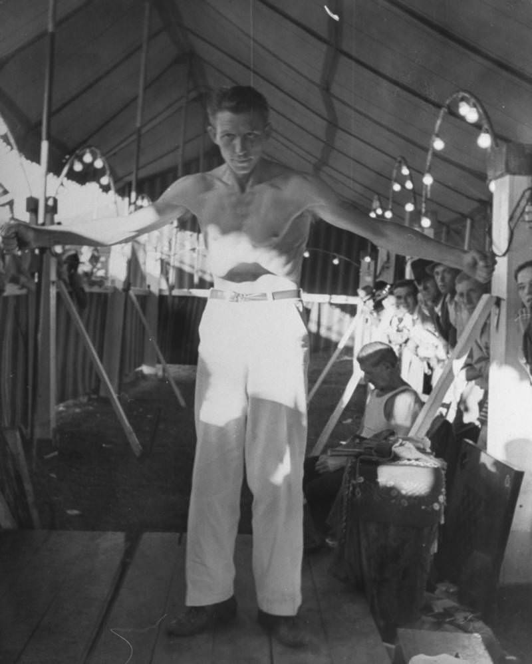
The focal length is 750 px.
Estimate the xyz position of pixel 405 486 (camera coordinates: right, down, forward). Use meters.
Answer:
(0.54, 0.60, 2.91)

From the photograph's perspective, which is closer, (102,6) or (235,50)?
(235,50)

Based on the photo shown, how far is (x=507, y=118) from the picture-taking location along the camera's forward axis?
3.89 meters

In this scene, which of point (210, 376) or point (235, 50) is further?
point (235, 50)

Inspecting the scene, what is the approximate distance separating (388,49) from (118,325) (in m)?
2.35

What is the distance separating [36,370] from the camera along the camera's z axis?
3949 millimetres

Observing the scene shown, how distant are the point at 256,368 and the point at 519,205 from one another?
1920 millimetres

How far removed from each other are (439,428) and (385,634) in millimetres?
1122

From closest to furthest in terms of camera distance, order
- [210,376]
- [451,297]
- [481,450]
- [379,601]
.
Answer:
[210,376], [379,601], [481,450], [451,297]

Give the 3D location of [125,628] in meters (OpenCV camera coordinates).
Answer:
(-0.39, 0.81, 2.05)

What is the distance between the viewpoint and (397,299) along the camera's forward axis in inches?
146

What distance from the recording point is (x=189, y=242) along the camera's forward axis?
360 centimetres

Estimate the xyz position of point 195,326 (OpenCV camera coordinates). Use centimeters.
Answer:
(-37, -3, 394)

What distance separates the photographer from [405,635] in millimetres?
2424

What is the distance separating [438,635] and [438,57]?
8.95 ft

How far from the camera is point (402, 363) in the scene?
378 centimetres

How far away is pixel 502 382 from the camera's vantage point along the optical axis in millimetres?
3504

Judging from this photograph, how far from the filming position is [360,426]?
345 centimetres

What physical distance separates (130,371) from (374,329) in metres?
1.74

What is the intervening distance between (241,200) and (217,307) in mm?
310

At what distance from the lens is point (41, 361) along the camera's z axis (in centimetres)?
400

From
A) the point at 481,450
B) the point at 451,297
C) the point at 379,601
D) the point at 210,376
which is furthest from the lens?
the point at 451,297

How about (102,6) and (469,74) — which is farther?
(102,6)
